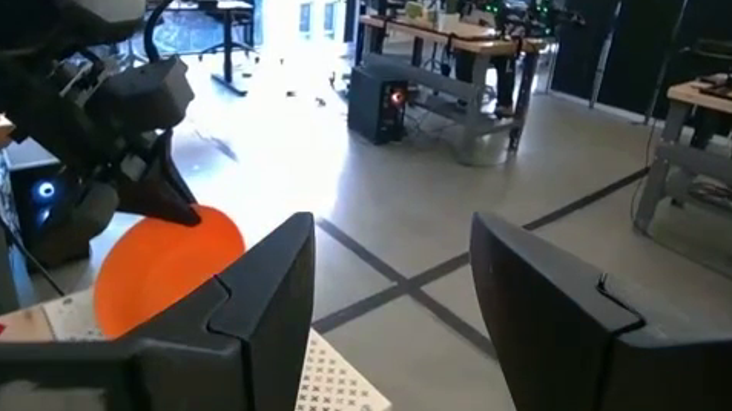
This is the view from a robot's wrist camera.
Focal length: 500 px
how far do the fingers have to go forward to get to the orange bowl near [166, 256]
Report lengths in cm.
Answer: about 25.9 cm
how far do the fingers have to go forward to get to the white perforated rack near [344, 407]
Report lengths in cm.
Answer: about 24.3 cm
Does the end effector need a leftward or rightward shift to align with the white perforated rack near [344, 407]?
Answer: left
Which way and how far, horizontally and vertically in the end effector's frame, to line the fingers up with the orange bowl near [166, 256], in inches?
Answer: 6.6 in to the left / 6.7 in down
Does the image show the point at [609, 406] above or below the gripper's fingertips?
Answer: below
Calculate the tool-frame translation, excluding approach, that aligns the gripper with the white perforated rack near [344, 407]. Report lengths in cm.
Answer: 2.2 cm to the left / 31.6 cm down
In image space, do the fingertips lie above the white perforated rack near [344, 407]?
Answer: yes
